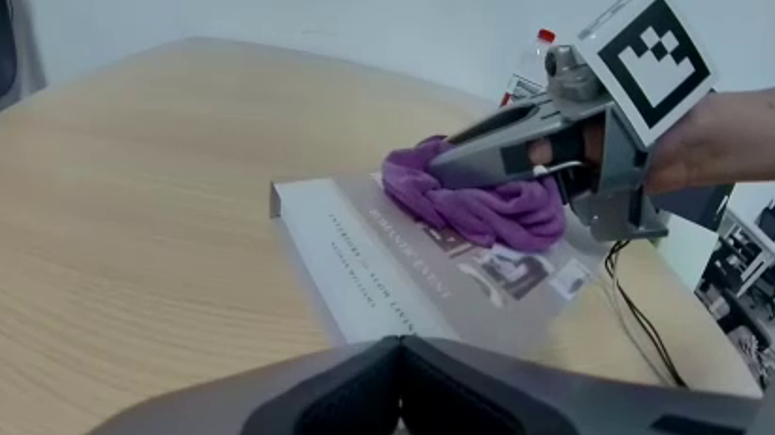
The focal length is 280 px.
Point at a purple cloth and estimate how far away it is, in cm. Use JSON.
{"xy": [519, 217], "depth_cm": 18.9}
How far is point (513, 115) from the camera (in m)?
0.223
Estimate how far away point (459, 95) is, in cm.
84.5
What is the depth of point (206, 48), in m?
0.633
